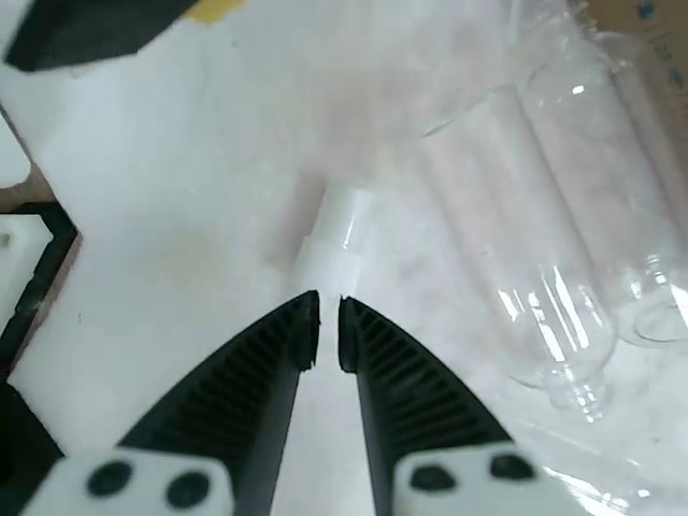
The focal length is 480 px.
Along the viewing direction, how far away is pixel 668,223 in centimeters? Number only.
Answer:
18.6
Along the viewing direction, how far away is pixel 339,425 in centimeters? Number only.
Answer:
18.9
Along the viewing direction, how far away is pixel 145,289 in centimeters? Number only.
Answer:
17.9
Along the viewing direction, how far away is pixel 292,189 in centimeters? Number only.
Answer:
17.8
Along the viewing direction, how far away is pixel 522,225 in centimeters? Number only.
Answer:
18.5
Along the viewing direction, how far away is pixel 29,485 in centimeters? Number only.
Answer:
17.7
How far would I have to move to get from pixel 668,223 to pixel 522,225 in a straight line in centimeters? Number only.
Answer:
5.6
